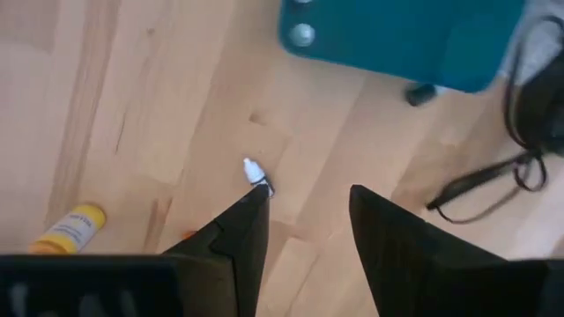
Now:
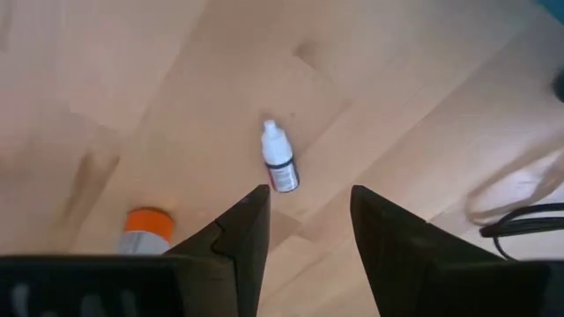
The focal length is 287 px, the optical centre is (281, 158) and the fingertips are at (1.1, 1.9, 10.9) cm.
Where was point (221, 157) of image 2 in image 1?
[226, 185]
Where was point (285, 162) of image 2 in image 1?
[259, 179]
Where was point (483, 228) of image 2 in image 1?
[427, 203]
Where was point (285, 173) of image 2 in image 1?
[265, 184]
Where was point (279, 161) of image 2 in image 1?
[256, 179]
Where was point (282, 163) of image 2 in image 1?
[258, 180]
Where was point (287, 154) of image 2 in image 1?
[261, 175]
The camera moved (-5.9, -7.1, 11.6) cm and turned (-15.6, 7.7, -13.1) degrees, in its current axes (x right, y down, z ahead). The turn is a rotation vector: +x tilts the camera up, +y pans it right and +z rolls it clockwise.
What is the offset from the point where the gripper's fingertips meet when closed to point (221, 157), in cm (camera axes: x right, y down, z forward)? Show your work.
Match in image 1: (226, 185)
Lens distortion: small
With the camera's turn undone = (226, 185) rotated by (15.6, -7.7, 13.1) degrees = (188, 88)
Shift in y = 88 - 157 = -69 px
Pixels from centre = 88 - 158 = -70 px
Depth = (focal length * move down - pixels from centre * move ahead) / shift = (287 * (-7.1) - (-70) * 11.6) / (-69) = (-2037.7 - (-812)) / (-69) = -1225.7 / (-69) = 17.8 cm
Right of the camera = (x - centre x) * depth / focal length = (221 - 281) * 17.8 / 287 = -3.7 cm
Down from the camera = (y - centre y) * depth / focal length = (157 - 158) * 17.8 / 287 = -0.1 cm
From the fingertips = (right, down, depth) - fingertips = (-3.7, -0.1, 17.8) - (1.1, 1.9, 10.9) = (-4.8, -2.0, 6.9) cm
Is that point where the fingertips would close? no
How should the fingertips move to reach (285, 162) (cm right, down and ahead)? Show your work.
Match in image 1: (259, 179)
Lens distortion: small
With the camera's turn undone = (259, 179) rotated by (15.6, -7.7, 13.1) degrees = (224, 90)
Shift in y = 90 - 162 = -72 px
Pixels from centre = 90 - 158 = -68 px
Depth = (focal length * move down - pixels from centre * move ahead) / shift = (287 * (-7.1) - (-68) * 11.6) / (-72) = (-2037.7 - (-788.8)) / (-72) = -1248.9 / (-72) = 17.3 cm
Right of the camera = (x - centre x) * depth / focal length = (285 - 281) * 17.3 / 287 = 0.2 cm
Down from the camera = (y - centre y) * depth / focal length = (162 - 158) * 17.3 / 287 = 0.2 cm
From the fingertips = (right, down, depth) - fingertips = (0.2, 0.2, 17.3) - (1.1, 1.9, 10.9) = (-0.9, -1.7, 6.4) cm
Is that point where the fingertips would close? no
